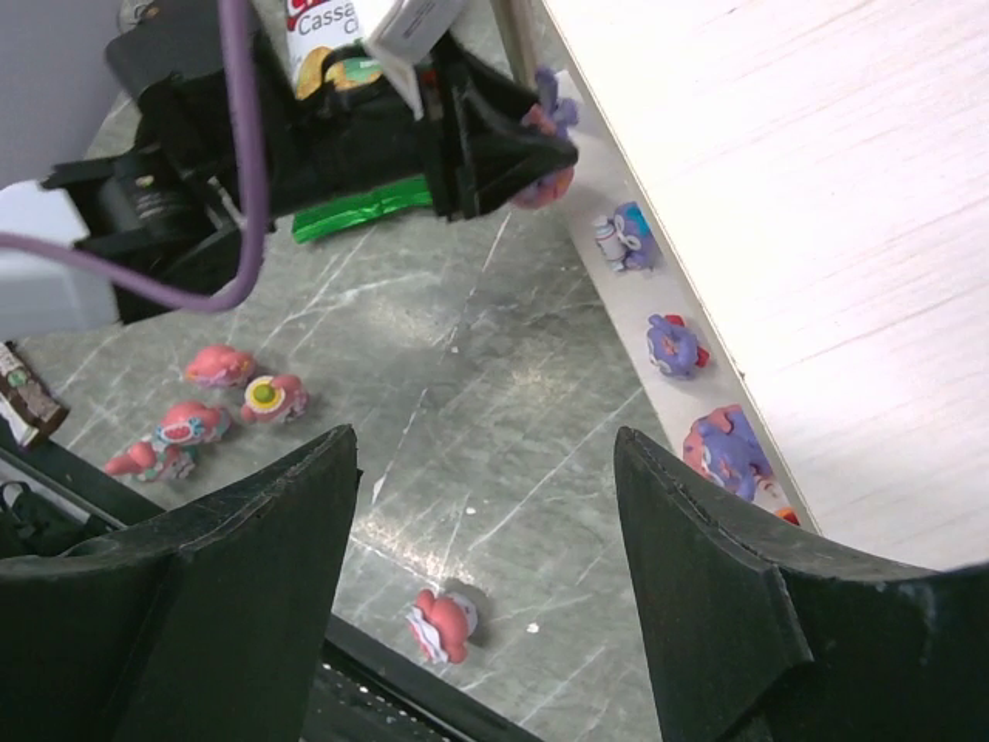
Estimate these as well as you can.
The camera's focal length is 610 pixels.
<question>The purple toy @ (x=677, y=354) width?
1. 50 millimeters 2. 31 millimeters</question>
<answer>2.</answer>
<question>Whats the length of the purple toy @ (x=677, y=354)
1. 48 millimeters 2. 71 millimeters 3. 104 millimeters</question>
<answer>1.</answer>
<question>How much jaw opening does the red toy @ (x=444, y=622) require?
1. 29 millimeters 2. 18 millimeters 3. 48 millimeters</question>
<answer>3.</answer>
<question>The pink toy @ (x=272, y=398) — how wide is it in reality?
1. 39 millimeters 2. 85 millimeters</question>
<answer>1.</answer>
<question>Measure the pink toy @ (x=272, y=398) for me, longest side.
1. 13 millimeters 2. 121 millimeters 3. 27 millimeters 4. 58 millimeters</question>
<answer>4.</answer>
